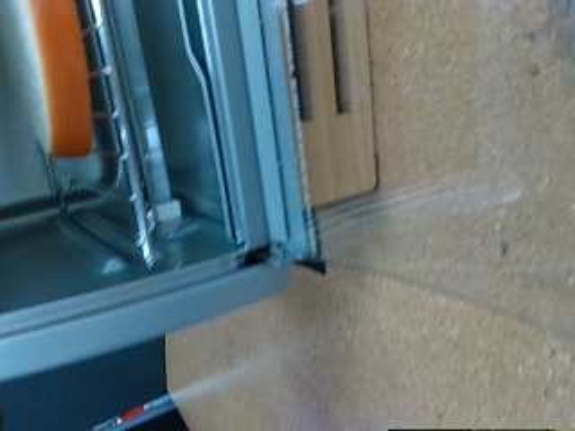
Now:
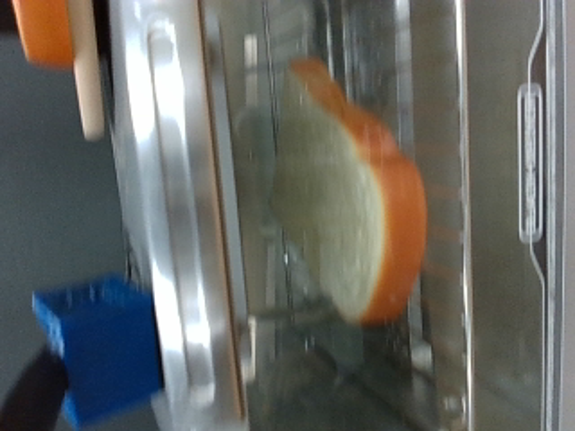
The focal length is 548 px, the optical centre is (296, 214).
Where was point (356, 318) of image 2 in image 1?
[49, 145]
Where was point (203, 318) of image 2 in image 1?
out of view
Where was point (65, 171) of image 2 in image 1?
out of view
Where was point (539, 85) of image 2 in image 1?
out of view
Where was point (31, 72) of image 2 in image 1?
out of view
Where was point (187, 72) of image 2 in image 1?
out of view
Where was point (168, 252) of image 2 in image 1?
out of view
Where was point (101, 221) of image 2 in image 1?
out of view
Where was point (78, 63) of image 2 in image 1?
out of view
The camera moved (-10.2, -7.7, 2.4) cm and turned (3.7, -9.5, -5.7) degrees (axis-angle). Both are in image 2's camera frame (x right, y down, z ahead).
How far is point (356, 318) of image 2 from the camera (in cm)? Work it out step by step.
Same point in image 1: (49, 145)
Lens distortion: small
Without the rotation = (49, 145) rotated by (-3.7, 9.5, 5.7) degrees = (158, 165)
Parallax in x = 158 - 356 = -198 px
Pixels from centre = 158 - 296 = -138 px
Depth = (focal length * move right - pixels from centre * move ahead) / parallax = (548 * (-10.2) - (-138) * 2.4) / (-198) = (-5589.6 - (-331.2)) / (-198) = -5258.4 / (-198) = 26.6 cm
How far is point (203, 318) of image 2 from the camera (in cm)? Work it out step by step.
Same point in image 1: out of view, so can't triangulate
Depth by eye: about 15.2 cm
